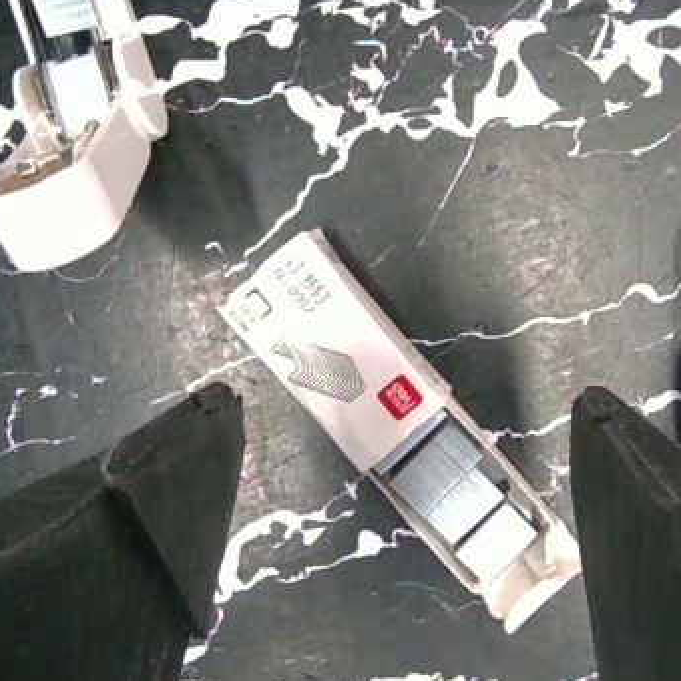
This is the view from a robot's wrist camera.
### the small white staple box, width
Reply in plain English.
The true width of the small white staple box is 0.029 m.

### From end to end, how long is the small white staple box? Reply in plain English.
Physically, the small white staple box is about 0.110 m in length.

